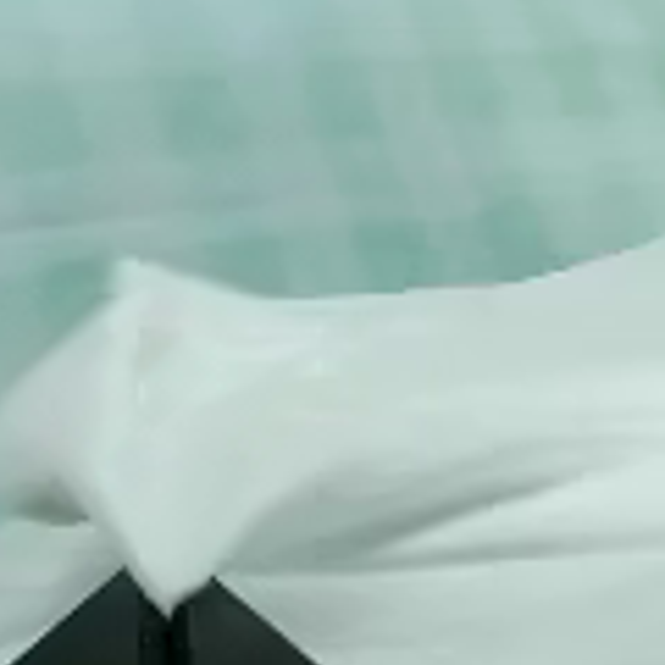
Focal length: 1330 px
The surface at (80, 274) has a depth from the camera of fifty-two centimetres.
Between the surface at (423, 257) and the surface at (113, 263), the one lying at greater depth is the surface at (423, 257).
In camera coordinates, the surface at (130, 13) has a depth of fifty-seven centimetres.
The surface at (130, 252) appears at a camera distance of fifty-three centimetres.
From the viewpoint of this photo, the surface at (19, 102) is fifty-four centimetres away.
